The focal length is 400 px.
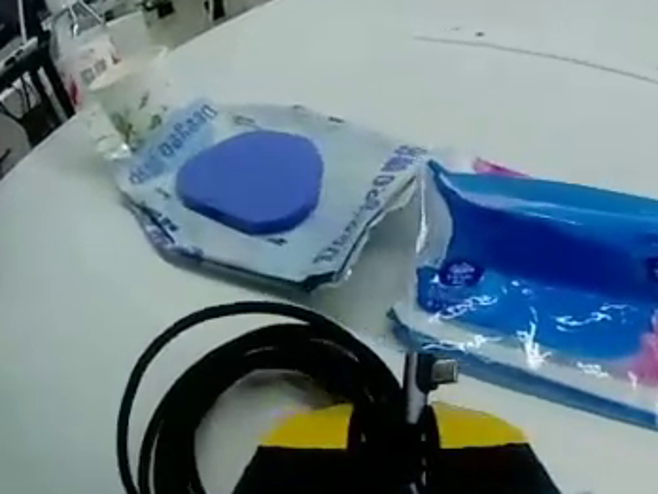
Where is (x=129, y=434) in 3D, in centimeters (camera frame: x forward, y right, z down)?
(14.6, -9.0, 8.1)

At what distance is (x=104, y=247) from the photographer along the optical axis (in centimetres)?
24.3

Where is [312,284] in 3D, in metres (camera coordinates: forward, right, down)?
(0.166, -0.007, 0.016)

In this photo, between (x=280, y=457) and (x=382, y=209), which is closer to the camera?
(x=280, y=457)

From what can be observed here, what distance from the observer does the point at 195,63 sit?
496mm

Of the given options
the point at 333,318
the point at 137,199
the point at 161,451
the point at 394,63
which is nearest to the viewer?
the point at 161,451

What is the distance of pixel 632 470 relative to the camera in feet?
0.293

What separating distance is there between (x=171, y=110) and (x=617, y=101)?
1.154 feet

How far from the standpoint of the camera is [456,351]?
0.136 metres

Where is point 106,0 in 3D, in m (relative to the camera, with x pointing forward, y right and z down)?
(3.862, -3.036, -3.073)

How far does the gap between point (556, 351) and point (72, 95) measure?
0.390 metres

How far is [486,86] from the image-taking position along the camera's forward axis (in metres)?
0.280

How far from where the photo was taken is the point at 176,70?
1.639 feet

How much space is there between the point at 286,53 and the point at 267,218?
305 mm

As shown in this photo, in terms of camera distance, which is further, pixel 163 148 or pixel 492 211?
pixel 163 148

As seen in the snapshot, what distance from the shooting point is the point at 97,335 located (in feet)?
0.622

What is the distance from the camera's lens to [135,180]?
26.8cm

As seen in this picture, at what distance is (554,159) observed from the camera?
0.202 m

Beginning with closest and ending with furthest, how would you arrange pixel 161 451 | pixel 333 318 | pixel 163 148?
pixel 161 451, pixel 333 318, pixel 163 148

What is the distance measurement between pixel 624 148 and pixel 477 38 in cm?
22.6

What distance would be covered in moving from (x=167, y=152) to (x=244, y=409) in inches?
8.22

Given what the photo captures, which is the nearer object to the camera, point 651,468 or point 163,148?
point 651,468

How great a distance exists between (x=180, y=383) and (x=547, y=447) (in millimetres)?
137
